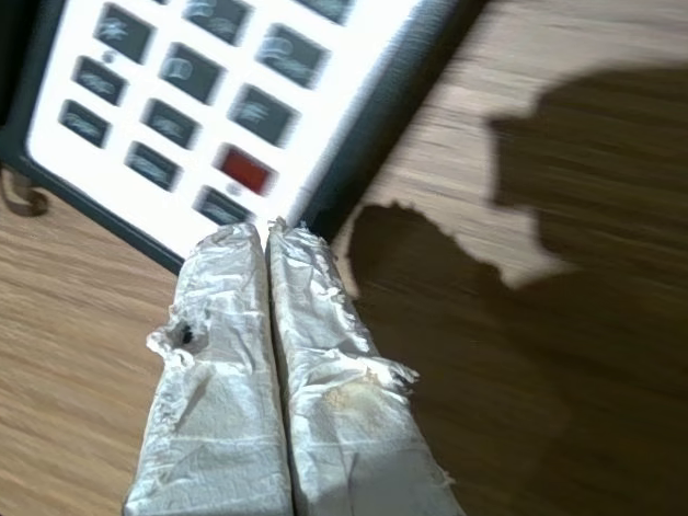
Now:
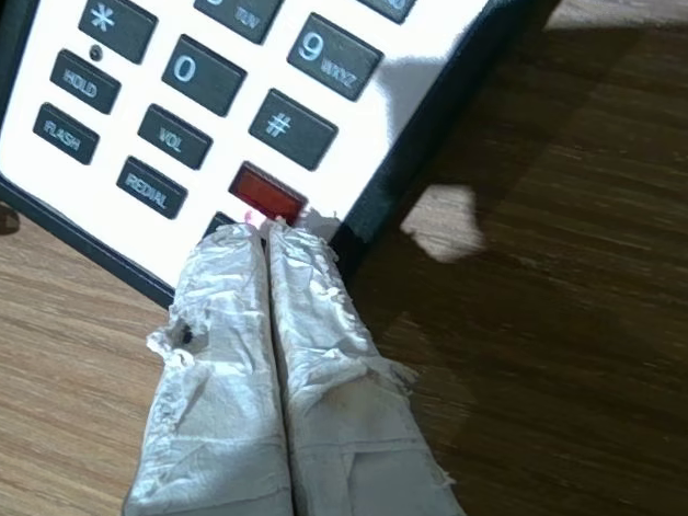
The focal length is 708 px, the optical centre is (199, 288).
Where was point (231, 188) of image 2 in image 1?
[216, 165]
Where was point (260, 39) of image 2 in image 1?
[235, 43]
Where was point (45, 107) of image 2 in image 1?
[68, 102]
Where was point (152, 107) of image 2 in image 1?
[152, 100]
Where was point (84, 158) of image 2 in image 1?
[100, 143]
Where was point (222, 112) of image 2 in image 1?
[208, 102]
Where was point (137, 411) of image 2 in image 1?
[147, 371]
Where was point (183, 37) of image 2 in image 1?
[176, 43]
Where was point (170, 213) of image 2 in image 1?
[169, 187]
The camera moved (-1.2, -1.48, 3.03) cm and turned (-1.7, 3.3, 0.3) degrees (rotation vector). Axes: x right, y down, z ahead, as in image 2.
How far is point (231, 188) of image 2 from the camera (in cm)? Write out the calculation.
In image 1: (216, 165)
Lens distortion: small
Without the rotation = (216, 165) rotated by (1.7, -3.3, -0.3) degrees = (174, 143)
Shift in x = 174 - 231 = -57 px
Pixels from centre = 174 - 199 = -25 px
Depth = (focal length × move right - pixels from centre × move ahead) / shift = (708 × (-1.2) - (-25) × 3.03) / (-57) = (-849.6 - (-75.75)) / (-57) = -773.85 / (-57) = 13.6 cm
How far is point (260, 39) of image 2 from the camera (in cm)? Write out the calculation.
In image 1: (235, 43)
Lens distortion: small
Without the rotation = (235, 43) rotated by (1.7, -3.3, -0.3) degrees = (193, 19)
Shift in x = 193 - 260 = -67 px
Pixels from centre = 193 - 199 = -6 px
Depth = (focal length × move right - pixels from centre × move ahead) / shift = (708 × (-1.2) - (-6) × 3.03) / (-67) = (-849.6 - (-18.18)) / (-67) = -831.42 / (-67) = 12.4 cm
